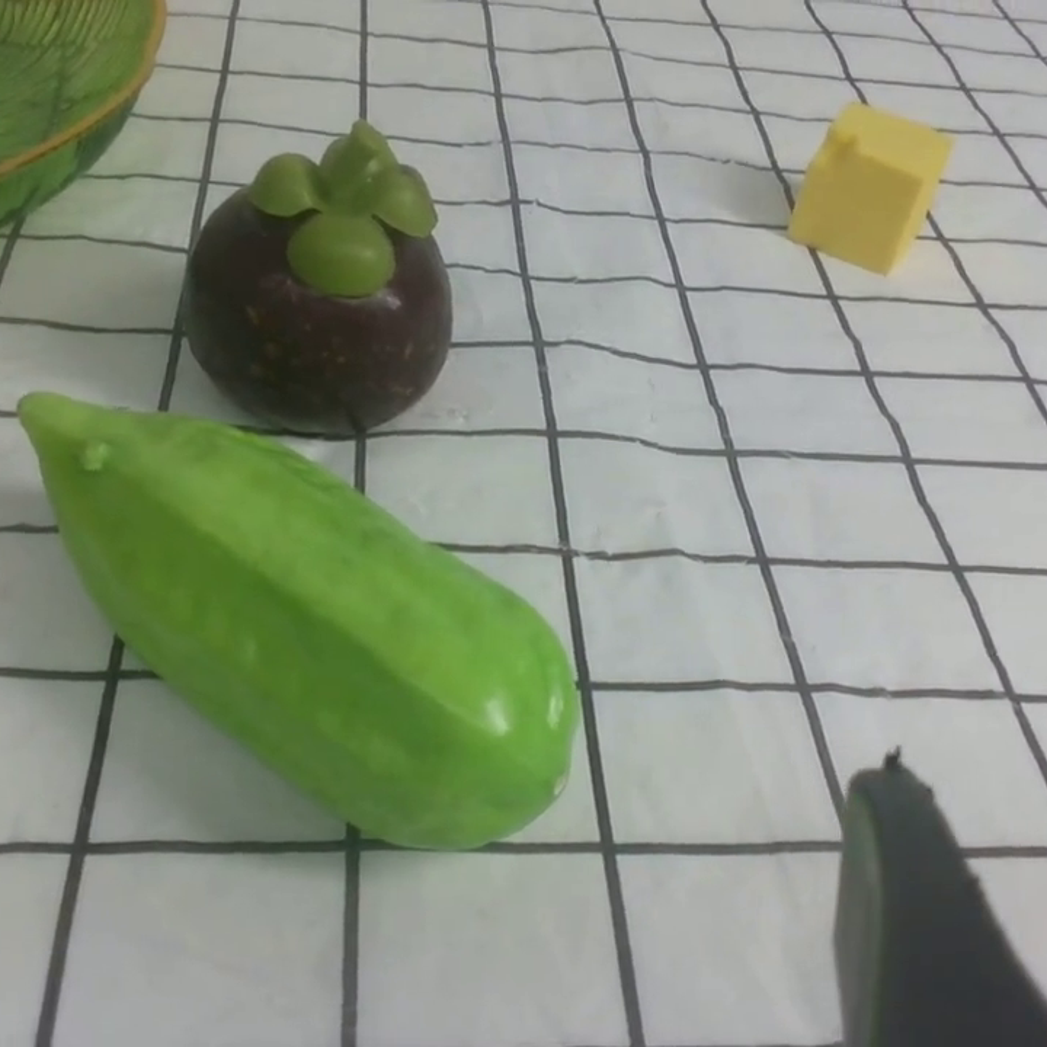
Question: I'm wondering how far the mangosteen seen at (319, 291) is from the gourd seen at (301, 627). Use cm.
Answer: approx. 10.6 cm

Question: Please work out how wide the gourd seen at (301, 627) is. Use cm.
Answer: approx. 5.0 cm

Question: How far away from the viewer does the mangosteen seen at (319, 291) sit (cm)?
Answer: approx. 30.1 cm

